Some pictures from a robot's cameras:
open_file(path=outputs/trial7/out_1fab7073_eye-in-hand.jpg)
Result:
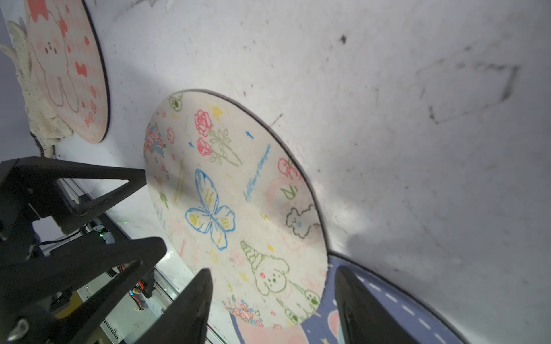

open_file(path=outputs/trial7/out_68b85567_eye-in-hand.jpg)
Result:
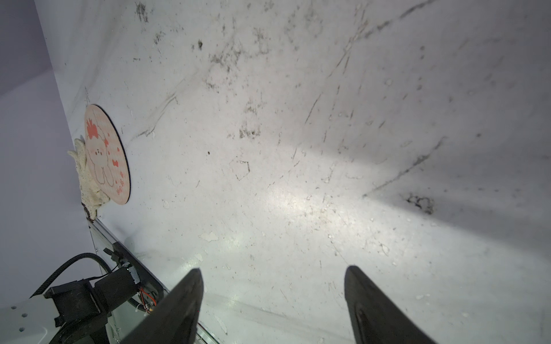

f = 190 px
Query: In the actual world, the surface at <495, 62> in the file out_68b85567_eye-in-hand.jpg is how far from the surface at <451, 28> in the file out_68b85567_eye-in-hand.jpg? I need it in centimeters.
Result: Roughly 2.3 centimeters.
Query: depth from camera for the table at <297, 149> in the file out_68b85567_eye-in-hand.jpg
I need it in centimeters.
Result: Roughly 14.6 centimeters.
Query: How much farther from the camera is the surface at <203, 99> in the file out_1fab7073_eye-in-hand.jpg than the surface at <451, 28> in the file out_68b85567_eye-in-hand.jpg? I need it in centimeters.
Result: 3.3 centimeters.
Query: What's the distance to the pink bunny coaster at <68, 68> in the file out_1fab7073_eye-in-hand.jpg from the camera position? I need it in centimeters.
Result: Roughly 20.9 centimeters.
